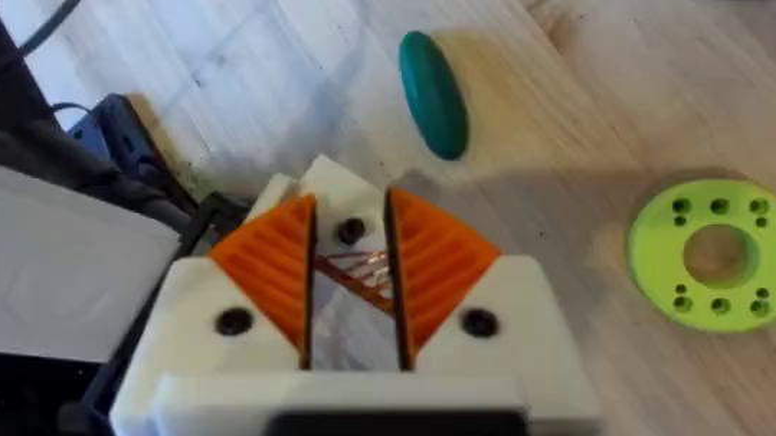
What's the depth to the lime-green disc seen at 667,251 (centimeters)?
31.1 cm.
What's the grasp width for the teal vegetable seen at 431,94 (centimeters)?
3.5 cm.
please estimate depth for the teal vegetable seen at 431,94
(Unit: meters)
0.339 m.
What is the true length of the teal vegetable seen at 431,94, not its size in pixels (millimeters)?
90 mm.
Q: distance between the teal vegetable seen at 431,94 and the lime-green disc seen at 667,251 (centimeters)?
16.9 cm.
